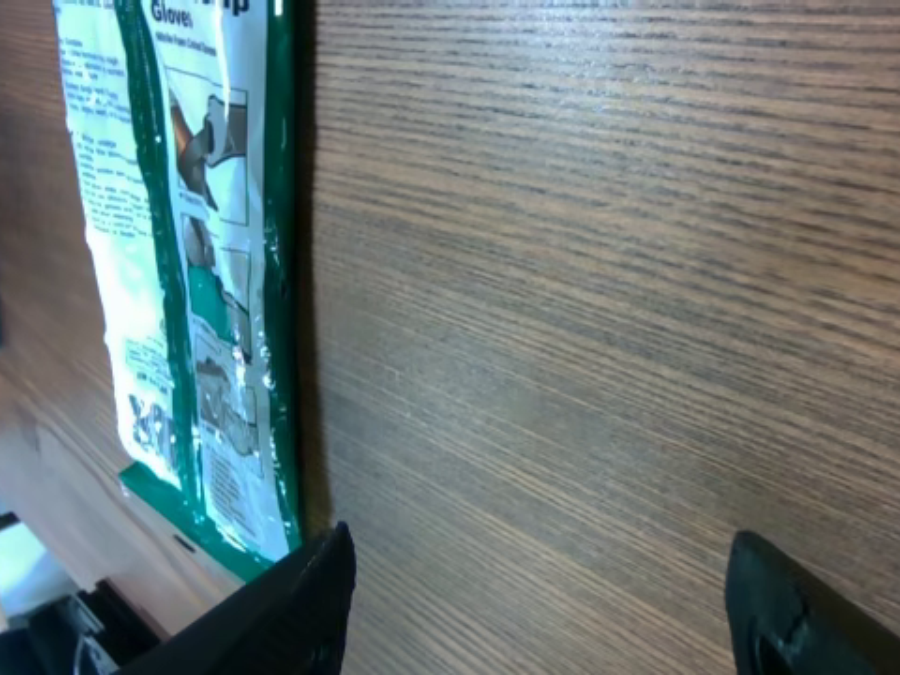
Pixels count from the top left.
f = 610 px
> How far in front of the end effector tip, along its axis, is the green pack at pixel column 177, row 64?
Approx. 125 mm.
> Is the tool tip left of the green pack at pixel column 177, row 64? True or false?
False.
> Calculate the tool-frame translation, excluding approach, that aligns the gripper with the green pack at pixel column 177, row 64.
109 mm left; 70 mm up.
